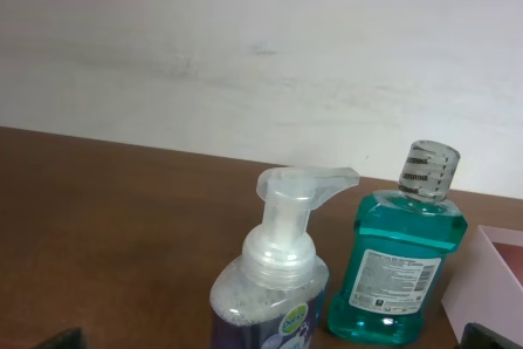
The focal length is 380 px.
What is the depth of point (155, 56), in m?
0.548
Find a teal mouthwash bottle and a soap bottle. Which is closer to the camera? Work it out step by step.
Teal mouthwash bottle: at (410, 224), depth: about 25.6 cm
Soap bottle: at (269, 286), depth: about 20.5 cm
Comparison: 20.5 < 25.6
Answer: soap bottle
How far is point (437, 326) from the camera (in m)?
0.355
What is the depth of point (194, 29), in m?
0.527
